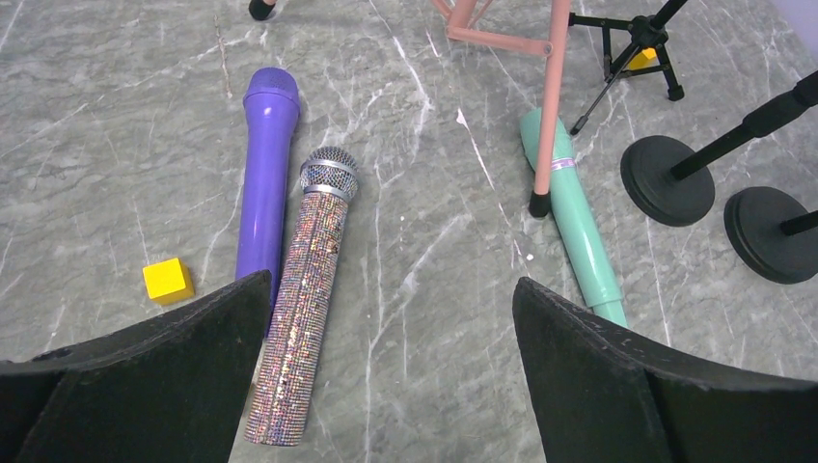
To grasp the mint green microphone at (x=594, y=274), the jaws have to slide right.
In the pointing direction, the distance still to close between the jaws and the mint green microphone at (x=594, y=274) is 5.1 inches.
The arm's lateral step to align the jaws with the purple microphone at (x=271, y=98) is 4.4 inches left.
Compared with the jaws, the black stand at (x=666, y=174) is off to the right.
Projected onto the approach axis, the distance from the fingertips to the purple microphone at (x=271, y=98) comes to 9.0 inches.
